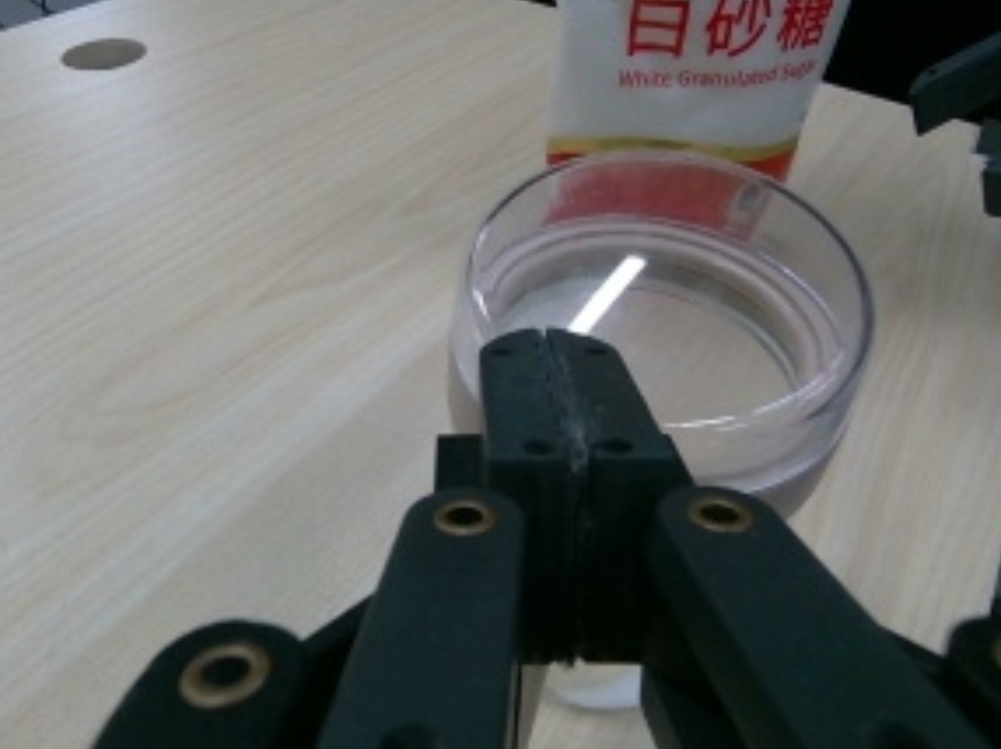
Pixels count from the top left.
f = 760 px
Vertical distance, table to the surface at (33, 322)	0.0 cm
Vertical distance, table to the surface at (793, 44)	10.1 cm
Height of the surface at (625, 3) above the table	11.2 cm
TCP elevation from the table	11.2 cm
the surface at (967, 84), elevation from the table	8.0 cm
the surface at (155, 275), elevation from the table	0.0 cm
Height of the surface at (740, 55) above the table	9.9 cm
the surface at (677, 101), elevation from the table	8.3 cm
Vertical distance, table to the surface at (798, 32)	10.5 cm
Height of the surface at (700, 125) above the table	7.5 cm
